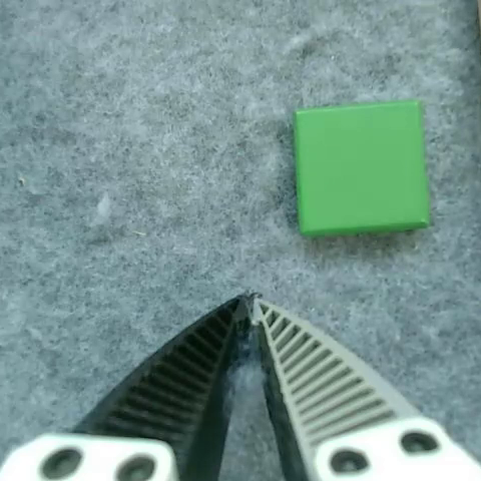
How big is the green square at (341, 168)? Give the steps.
Actual span ≈ 3.4 cm
Opposite edges: (296, 171), (425, 164)
Apparent span = sqrt((425 - 296)^2 + (171 - 164)^2) = 129 px
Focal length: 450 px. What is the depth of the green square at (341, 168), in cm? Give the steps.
Depth = focal length * actual span / apparent span = 450 * 3.4 / 129 = 11.9 cm
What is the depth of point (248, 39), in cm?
13.7
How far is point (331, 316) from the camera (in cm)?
13.0
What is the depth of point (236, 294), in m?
0.133
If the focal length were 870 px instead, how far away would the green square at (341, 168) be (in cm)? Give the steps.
Depth = focal length * actual span / apparent span = 870 * 3.4 / 129 = 22.9 cm
